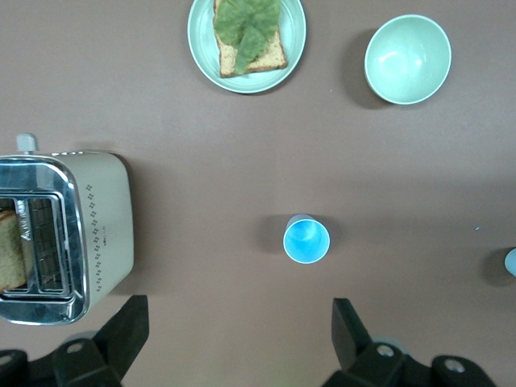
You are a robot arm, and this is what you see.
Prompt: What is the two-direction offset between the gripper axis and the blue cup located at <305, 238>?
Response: right: 9.3 cm; down: 5.2 cm

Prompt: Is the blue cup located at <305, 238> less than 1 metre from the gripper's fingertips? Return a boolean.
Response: true

